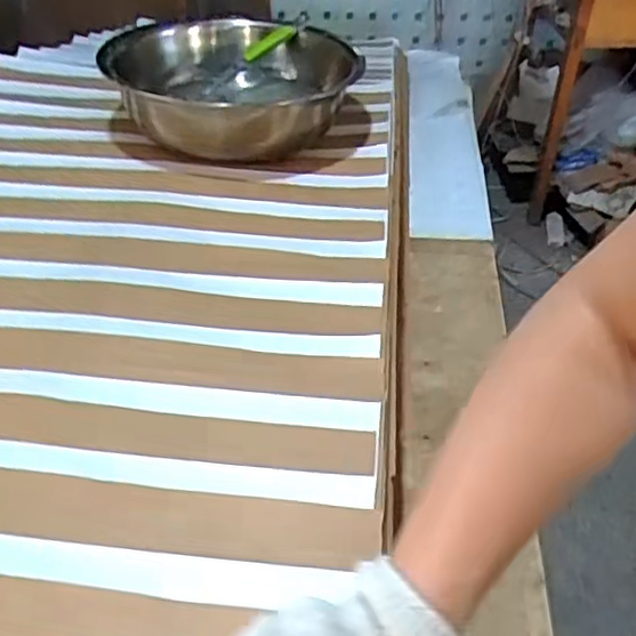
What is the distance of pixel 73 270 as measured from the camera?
770 mm

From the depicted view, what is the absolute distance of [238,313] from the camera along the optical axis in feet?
2.426

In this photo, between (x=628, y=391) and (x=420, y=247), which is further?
(x=420, y=247)

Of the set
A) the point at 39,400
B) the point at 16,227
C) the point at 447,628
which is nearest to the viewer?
the point at 447,628

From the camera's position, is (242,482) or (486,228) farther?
(486,228)

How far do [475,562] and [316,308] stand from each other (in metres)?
0.433

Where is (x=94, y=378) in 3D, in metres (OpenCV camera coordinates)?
(-0.202, 0.055, 0.635)

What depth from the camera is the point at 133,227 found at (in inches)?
33.01

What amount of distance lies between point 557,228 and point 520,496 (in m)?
2.094

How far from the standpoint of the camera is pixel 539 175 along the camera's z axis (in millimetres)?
2330

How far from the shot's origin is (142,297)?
750mm

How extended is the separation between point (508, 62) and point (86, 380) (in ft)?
7.994

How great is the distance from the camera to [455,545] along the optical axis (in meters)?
0.344

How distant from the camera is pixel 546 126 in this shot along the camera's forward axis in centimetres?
237.1

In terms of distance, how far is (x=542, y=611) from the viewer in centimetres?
63.7

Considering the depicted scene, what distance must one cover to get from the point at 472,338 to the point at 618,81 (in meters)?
1.685

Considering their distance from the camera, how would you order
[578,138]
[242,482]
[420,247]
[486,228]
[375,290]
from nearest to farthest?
[242,482]
[375,290]
[420,247]
[486,228]
[578,138]

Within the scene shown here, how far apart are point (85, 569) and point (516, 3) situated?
265.9 cm

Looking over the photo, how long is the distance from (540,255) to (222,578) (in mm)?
1968

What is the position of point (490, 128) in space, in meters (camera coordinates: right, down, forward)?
(0.608, -0.669, 2.479)

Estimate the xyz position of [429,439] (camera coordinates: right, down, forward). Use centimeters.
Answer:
(13.0, 14.1, 81.6)

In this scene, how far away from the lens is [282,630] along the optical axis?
1.150ft

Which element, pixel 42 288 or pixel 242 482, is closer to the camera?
pixel 242 482
